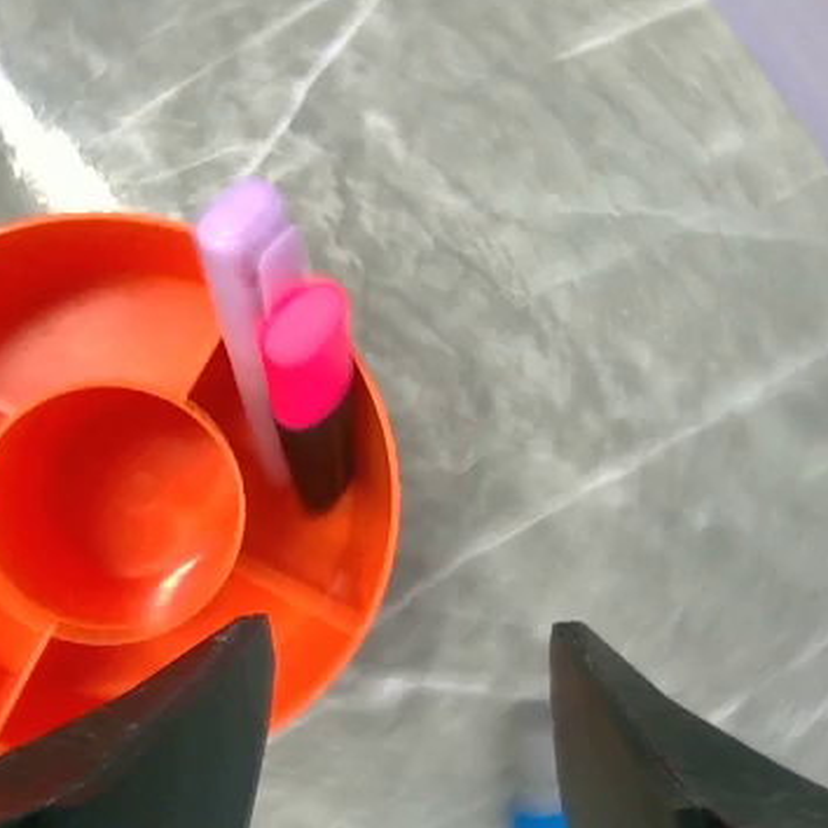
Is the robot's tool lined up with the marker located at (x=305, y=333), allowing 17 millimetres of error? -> No
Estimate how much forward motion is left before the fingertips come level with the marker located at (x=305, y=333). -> 0.092 metres.
